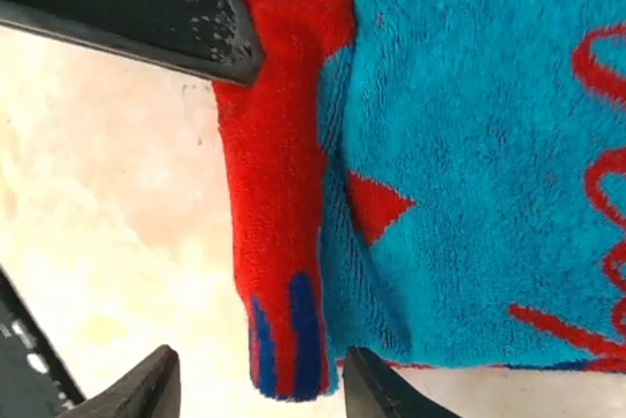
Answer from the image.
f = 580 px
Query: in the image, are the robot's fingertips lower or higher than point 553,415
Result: higher
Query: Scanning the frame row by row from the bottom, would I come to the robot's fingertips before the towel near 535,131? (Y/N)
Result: Y
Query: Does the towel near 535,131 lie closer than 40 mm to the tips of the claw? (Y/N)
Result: N
